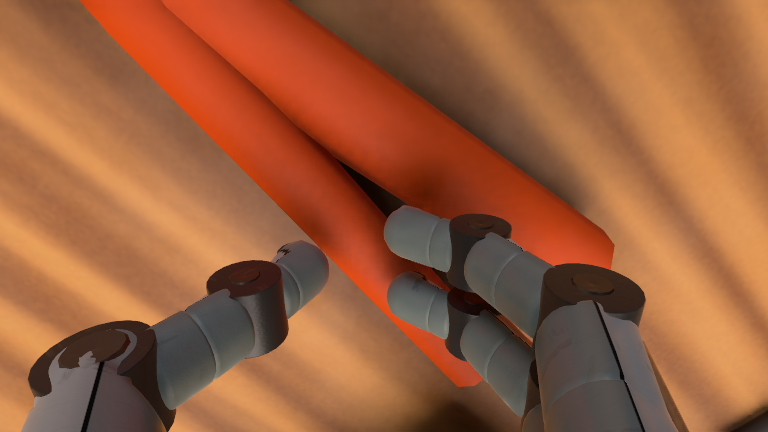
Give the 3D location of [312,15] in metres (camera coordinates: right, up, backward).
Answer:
(-0.025, 0.071, -0.140)

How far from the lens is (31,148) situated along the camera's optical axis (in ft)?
0.505

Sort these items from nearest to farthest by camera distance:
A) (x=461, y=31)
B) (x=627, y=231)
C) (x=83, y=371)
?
(x=83, y=371)
(x=461, y=31)
(x=627, y=231)

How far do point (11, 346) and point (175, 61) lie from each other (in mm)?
176

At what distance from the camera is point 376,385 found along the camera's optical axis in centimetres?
20.7

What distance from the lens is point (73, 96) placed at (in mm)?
148

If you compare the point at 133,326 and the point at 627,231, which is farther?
the point at 627,231

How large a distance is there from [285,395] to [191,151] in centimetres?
13.1

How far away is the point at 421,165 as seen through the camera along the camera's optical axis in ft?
0.421

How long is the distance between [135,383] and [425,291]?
2.94 inches

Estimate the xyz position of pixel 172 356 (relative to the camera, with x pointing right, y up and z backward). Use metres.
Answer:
(-0.042, -0.028, -0.079)

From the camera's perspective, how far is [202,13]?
10.9 cm

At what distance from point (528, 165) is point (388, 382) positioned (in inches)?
5.06

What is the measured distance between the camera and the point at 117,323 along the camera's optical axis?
3.26 inches

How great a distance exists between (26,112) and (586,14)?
0.210m

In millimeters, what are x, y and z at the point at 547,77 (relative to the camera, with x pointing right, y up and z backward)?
(62, 53, -152)

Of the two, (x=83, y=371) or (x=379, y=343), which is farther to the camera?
(x=379, y=343)

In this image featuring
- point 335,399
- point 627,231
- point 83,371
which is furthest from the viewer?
point 335,399

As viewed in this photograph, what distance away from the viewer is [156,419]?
67 mm

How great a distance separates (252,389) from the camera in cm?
20.4

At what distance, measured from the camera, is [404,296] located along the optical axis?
12.1 centimetres

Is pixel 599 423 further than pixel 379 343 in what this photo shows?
No

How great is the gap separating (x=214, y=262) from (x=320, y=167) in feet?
0.265
